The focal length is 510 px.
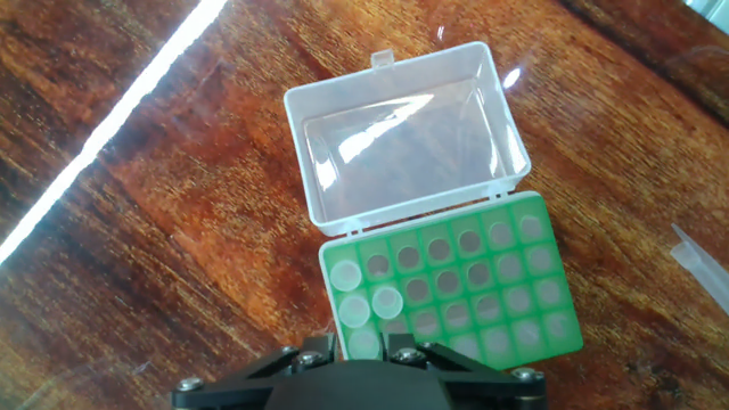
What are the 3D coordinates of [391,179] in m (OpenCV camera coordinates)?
(0.020, -0.018, 0.451)

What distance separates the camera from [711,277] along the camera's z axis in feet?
1.52

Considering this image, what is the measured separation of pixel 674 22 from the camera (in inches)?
18.65

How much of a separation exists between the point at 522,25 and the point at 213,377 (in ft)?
1.40

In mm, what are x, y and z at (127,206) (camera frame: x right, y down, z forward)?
(-221, 6, 473)

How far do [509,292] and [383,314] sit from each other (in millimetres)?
82

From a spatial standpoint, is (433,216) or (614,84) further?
(614,84)

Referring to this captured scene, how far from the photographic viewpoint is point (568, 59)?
1.555 feet

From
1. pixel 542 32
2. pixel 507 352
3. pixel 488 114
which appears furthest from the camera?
pixel 542 32

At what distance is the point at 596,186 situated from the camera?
46.9 cm

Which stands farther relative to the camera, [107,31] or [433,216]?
[107,31]

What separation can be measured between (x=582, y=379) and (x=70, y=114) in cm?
52.4

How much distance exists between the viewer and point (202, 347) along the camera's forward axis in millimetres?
467

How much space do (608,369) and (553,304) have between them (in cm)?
18.4

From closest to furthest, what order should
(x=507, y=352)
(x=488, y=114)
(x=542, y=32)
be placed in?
(x=507, y=352) < (x=488, y=114) < (x=542, y=32)

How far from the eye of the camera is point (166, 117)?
0.48 metres

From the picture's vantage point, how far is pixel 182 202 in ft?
1.55

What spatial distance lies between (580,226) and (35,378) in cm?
51.2

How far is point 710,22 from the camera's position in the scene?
0.47 metres

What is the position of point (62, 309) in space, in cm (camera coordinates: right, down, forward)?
(-27.8, 9.9, 47.0)

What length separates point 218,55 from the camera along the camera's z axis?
47.8 centimetres

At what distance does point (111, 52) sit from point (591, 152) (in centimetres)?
45.1

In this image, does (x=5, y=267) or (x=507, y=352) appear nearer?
(x=507, y=352)
